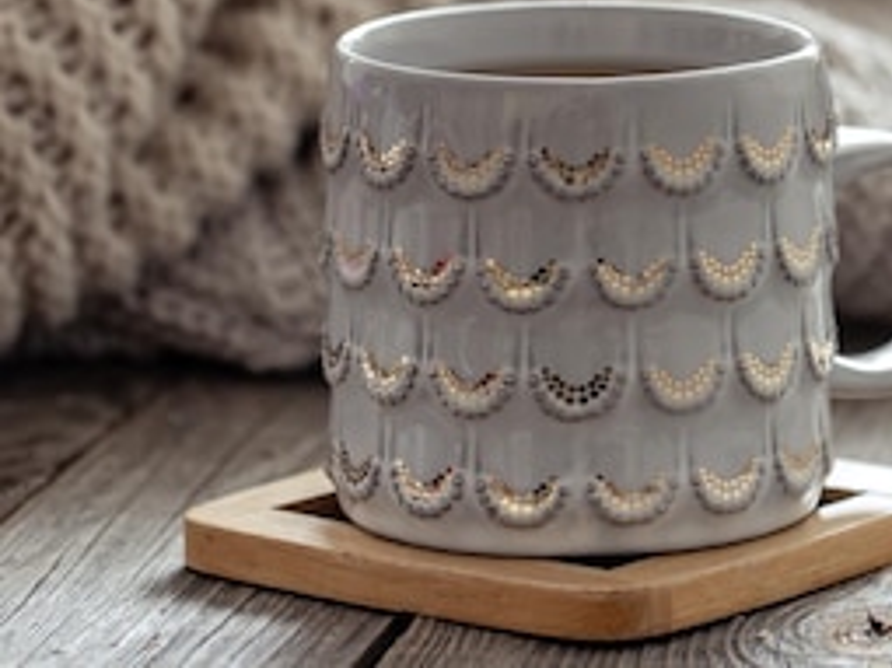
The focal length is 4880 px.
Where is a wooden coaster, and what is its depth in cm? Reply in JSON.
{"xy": [568, 589], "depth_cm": 80.1}
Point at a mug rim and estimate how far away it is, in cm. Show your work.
Position in the image: (571, 8)
Opposite edges: (337, 40), (816, 40)
Size in the image = 816 - 337 = 479 px
Actual size: about 8.4 cm
Depth = focal length * actual size / size in the image = 4880 * 8.4 / 479 = 85.6 cm
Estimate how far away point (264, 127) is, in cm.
96.8
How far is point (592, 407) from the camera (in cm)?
81.9
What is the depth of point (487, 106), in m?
0.813
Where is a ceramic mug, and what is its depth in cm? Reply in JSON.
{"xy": [606, 274], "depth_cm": 81.6}
